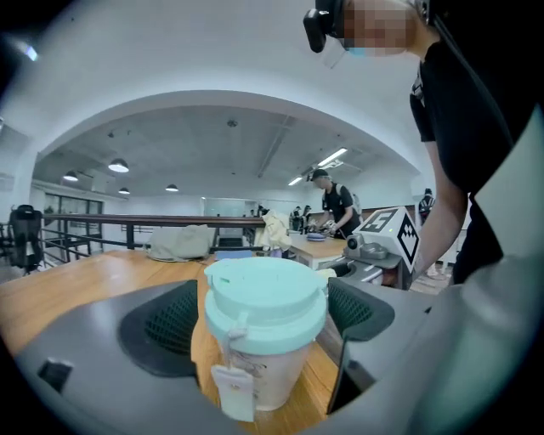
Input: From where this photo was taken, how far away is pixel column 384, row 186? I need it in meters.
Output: 3.006 meters.
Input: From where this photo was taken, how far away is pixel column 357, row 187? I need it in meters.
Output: 4.094 meters.
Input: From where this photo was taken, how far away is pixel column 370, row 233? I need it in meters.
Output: 0.155 meters.
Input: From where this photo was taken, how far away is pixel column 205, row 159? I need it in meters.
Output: 4.305 meters.
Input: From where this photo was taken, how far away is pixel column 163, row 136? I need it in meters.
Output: 2.724 meters.
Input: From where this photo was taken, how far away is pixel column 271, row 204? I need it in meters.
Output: 5.736 meters.
